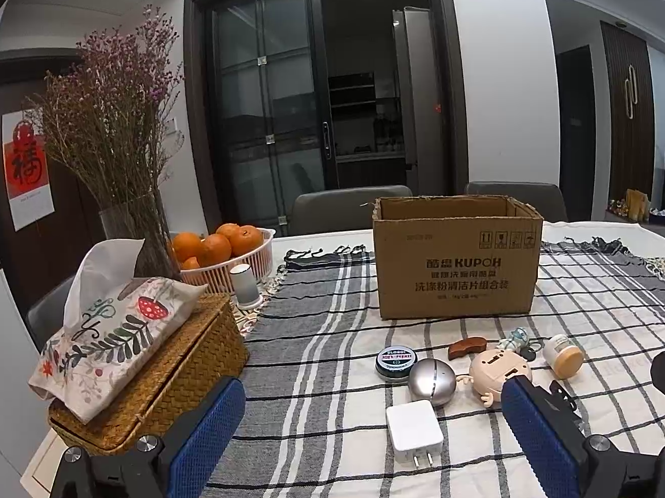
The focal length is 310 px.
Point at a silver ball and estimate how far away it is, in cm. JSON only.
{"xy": [430, 382], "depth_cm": 30.3}
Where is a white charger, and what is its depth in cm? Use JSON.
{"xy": [414, 428], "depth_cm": 25.9}
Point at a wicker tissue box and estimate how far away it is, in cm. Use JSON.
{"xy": [148, 376], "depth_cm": 23.4}
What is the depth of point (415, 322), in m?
0.449
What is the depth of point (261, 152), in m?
1.623
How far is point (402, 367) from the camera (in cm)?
33.9
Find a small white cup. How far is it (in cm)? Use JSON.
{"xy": [242, 285], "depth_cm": 51.0}
